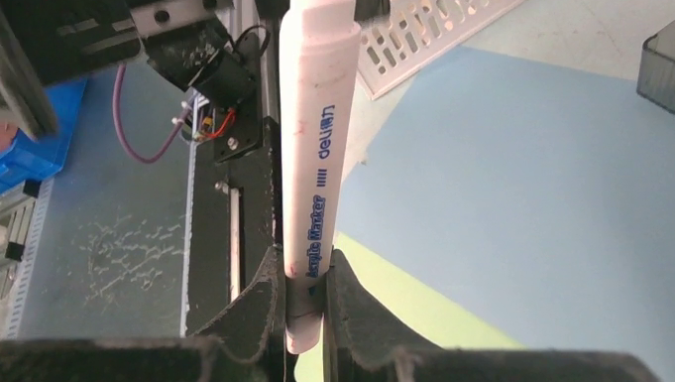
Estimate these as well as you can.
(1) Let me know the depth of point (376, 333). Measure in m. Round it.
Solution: ~0.08 m
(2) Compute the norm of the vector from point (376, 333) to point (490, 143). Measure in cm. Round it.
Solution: ~32 cm
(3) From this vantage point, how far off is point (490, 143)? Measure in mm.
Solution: ~371 mm
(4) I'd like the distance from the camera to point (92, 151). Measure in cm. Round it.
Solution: ~69 cm
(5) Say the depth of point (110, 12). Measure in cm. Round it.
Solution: ~15 cm
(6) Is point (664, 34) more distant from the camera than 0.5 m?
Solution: no
